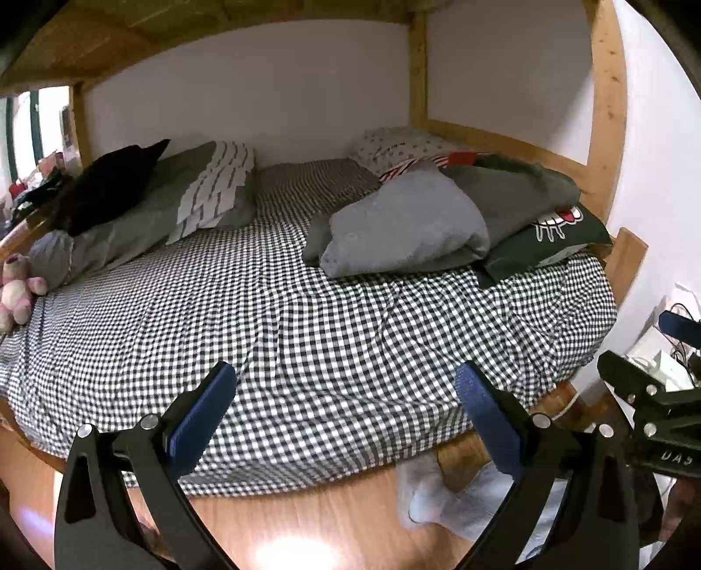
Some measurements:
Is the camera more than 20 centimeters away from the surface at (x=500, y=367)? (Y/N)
Y
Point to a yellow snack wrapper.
not in the image
